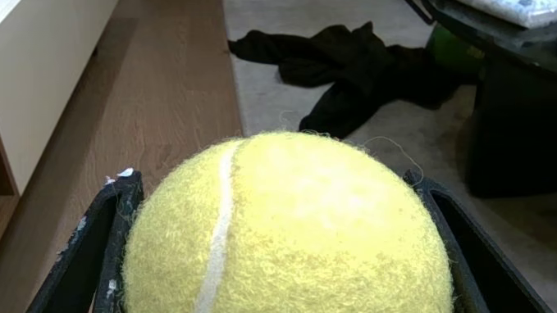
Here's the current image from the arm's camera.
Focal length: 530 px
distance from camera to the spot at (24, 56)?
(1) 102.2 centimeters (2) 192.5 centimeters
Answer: 1
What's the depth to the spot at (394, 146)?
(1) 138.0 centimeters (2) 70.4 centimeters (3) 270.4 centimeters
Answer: 1
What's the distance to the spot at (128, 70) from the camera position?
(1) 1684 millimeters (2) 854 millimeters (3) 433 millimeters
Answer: 1
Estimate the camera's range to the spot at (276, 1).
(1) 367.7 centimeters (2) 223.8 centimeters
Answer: 2
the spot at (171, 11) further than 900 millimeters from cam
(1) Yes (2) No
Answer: 1
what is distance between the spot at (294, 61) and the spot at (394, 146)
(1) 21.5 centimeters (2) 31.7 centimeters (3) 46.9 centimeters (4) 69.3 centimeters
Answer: 3
